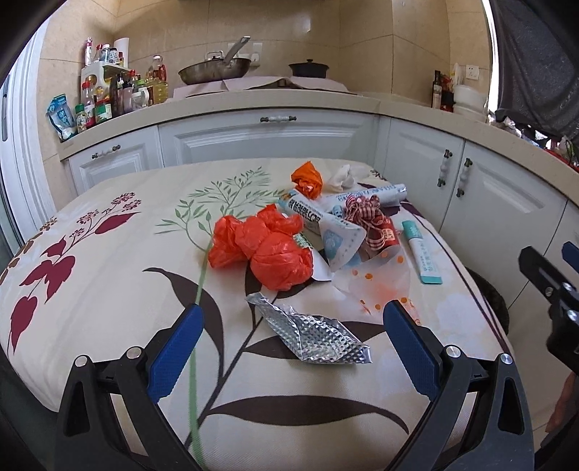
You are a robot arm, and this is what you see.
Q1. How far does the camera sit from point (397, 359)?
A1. I'd say 0.117 metres.

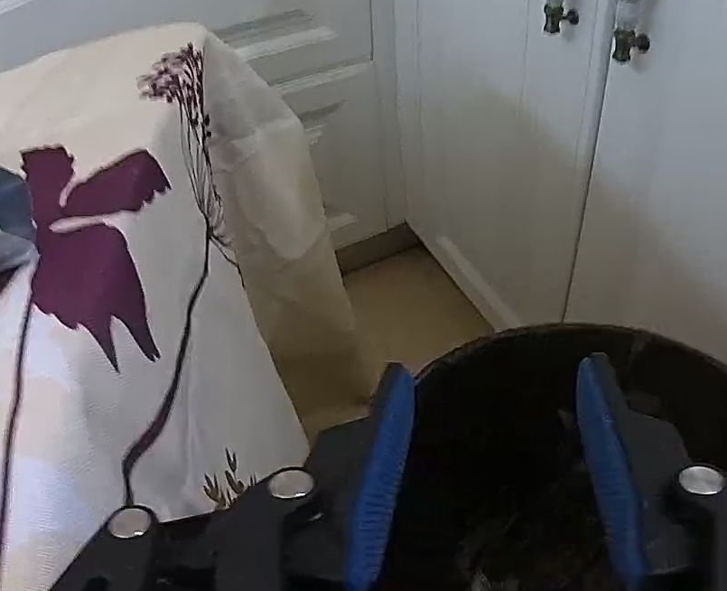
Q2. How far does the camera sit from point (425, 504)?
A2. I'd say 0.348 metres.

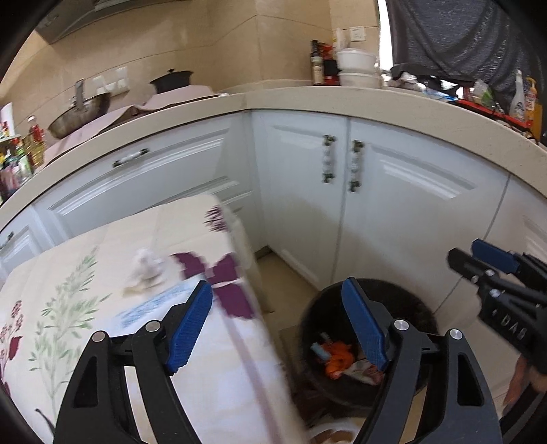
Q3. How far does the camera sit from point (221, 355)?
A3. I'd say 0.143 metres.

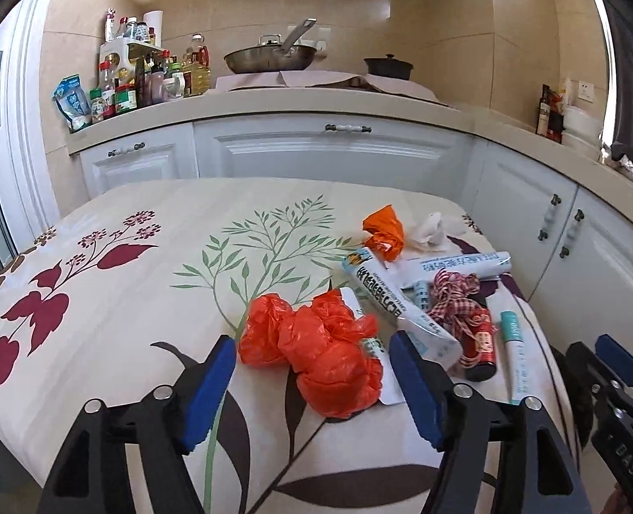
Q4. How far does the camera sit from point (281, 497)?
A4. I'd say 0.088 metres.

